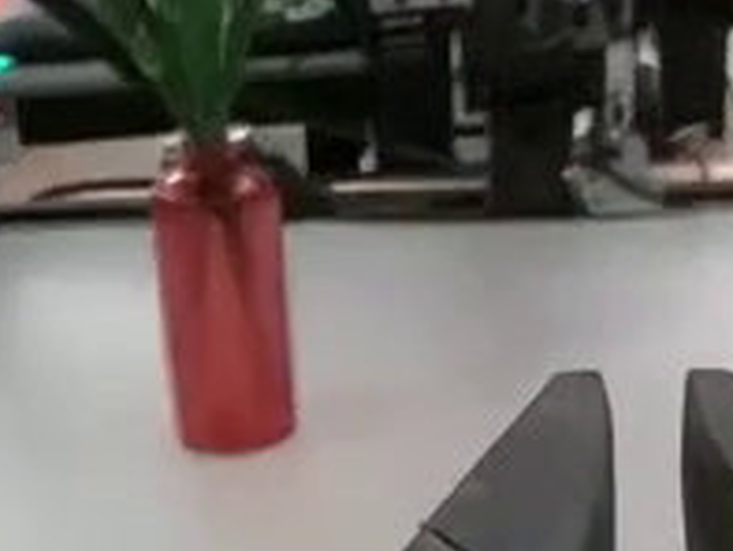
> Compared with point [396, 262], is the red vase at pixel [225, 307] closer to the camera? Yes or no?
yes
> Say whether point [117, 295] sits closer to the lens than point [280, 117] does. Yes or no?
yes
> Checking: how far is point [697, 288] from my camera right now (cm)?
64.9cm
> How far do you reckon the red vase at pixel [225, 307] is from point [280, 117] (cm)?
58.1cm
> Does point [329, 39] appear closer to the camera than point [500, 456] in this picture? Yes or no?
no
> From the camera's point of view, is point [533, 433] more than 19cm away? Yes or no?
no
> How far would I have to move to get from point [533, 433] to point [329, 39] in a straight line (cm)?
98.5cm
